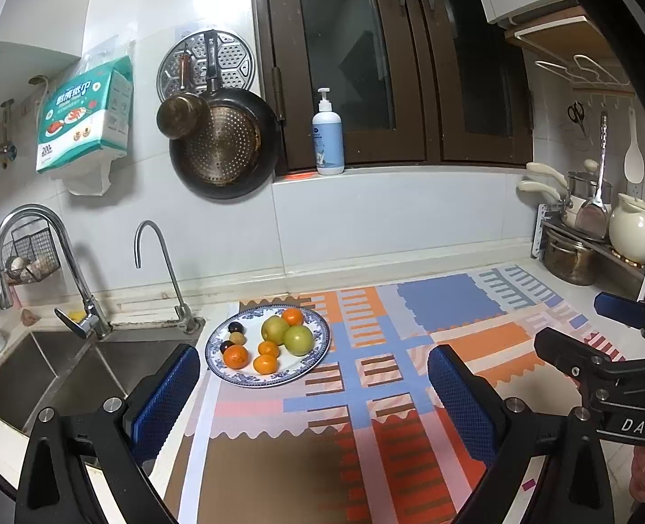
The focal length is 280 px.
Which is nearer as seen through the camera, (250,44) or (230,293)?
(250,44)

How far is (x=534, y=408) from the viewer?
0.256 metres

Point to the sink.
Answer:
[68, 375]

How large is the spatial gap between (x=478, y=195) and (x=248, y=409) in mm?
660

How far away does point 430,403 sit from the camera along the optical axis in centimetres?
31.4

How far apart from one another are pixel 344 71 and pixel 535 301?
667 millimetres

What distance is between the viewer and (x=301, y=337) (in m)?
0.414

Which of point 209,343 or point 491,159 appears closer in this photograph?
point 209,343

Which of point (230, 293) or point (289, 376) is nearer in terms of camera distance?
point (289, 376)

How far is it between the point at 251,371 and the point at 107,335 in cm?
44.5

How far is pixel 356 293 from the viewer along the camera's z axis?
0.595 metres

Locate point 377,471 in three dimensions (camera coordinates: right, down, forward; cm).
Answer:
(6.2, 22.8, 23.7)

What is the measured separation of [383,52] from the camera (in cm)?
50.8

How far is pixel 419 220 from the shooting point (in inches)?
23.78

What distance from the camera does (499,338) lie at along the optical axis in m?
0.401

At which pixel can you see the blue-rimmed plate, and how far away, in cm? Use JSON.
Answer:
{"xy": [317, 348], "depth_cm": 42.9}

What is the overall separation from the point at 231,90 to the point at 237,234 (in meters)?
0.300

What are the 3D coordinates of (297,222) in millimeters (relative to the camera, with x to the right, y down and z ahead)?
(-53, -83, 576)

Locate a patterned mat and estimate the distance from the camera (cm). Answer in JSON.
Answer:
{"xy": [362, 389], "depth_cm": 35.5}

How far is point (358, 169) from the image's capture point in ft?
1.943
